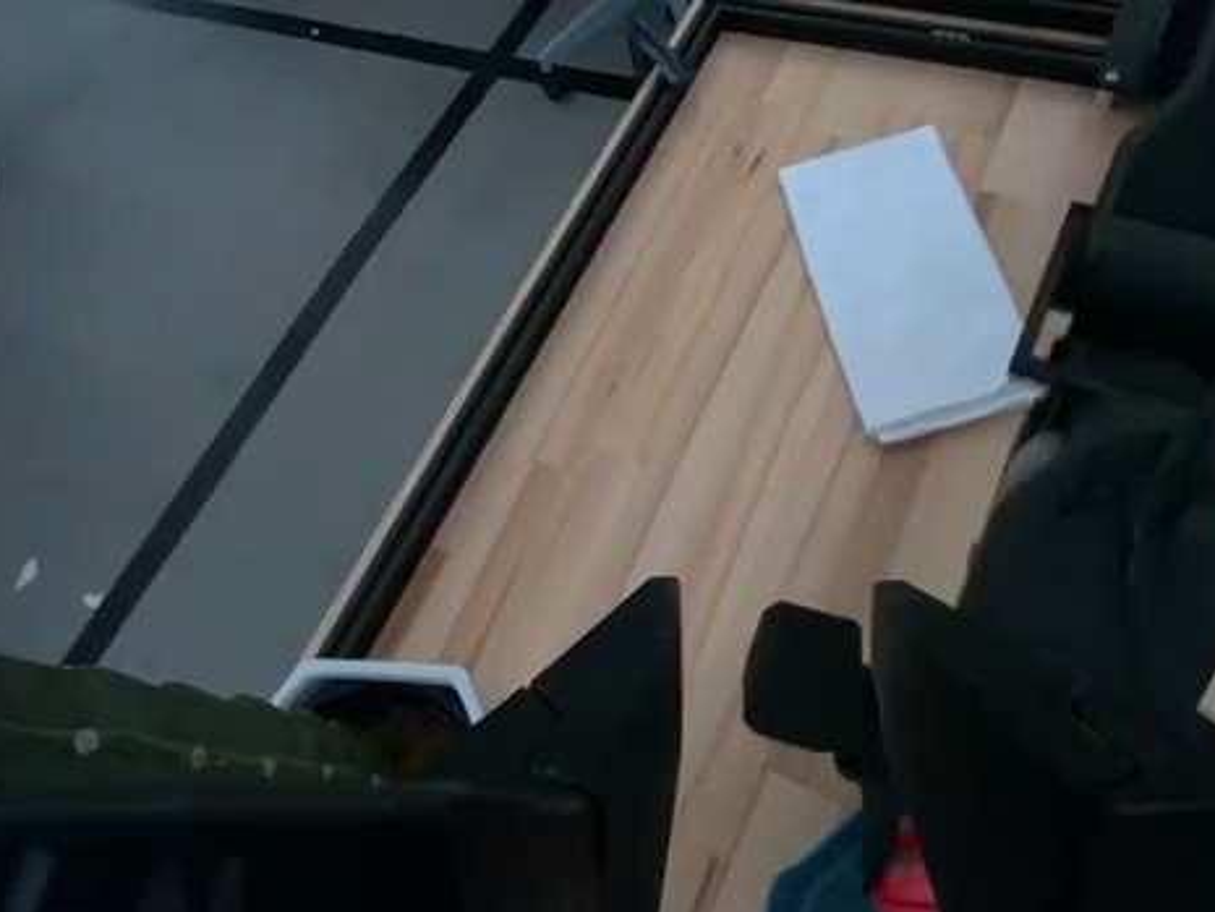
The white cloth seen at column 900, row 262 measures 12 centimetres across.
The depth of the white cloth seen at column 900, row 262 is 57 centimetres.
